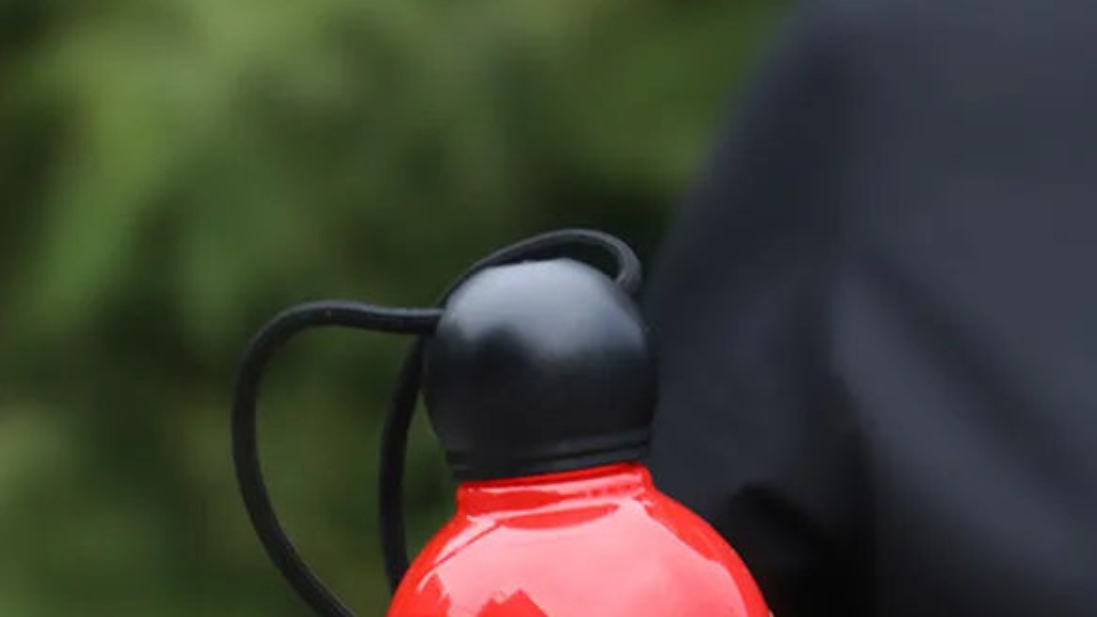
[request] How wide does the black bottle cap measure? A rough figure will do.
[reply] 3 centimetres, roughly.
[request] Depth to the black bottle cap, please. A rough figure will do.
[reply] The camera is 49 centimetres from the black bottle cap.
